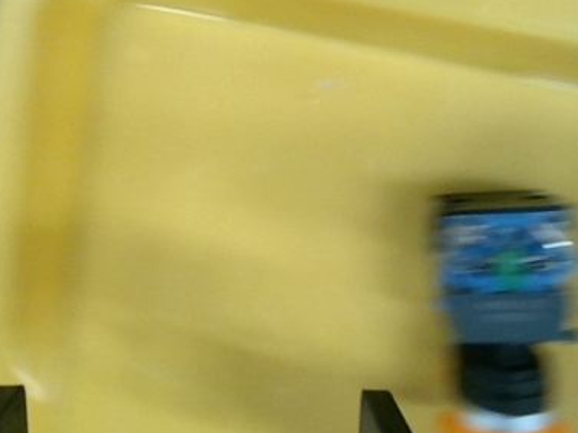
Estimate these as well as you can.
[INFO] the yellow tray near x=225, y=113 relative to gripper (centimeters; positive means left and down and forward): (-0.7, -8.0, 4.3)
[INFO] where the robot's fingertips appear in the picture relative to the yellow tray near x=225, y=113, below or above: below
